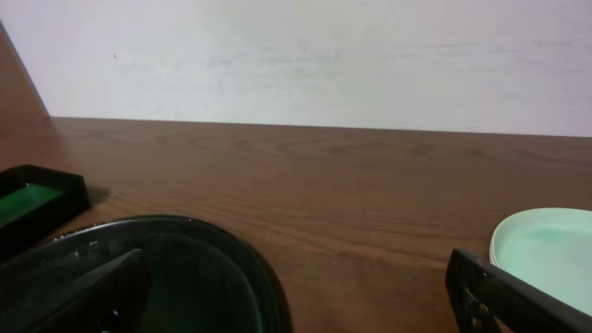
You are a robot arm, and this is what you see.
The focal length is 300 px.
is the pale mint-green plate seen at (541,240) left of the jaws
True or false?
false

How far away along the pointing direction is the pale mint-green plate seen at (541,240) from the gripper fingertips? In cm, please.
17.2 centimeters in the pointing direction.

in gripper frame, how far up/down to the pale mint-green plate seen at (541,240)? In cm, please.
It's 12.4 centimeters down.

